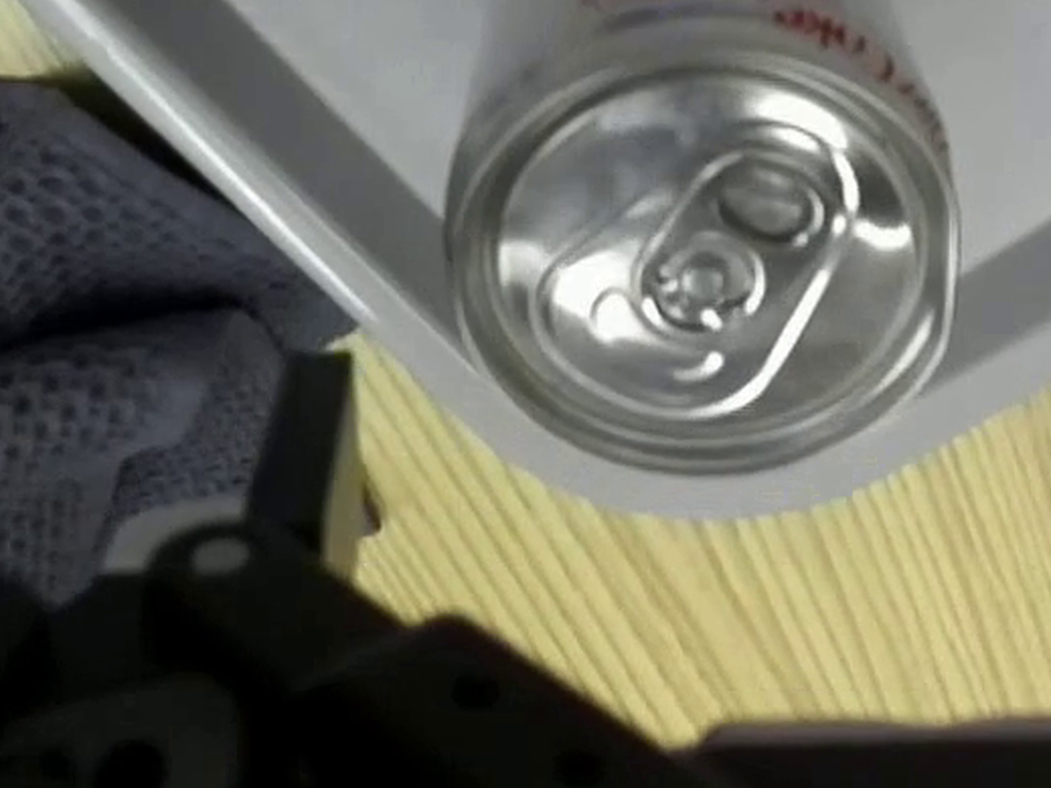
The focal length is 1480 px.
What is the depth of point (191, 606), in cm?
10.7
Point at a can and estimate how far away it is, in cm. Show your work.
Pixel: (701, 205)
Edges: (454, 160), (927, 99)
Span in pixels = √((927 - 454)² + (160 - 99)²) = 477 px
True span ≈ 4.9 cm
Distance from the camera = focal length · true span / span in pixels = 1480 · 4.9 / 477 = 15.2 cm
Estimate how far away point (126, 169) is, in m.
0.25
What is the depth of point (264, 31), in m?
0.26
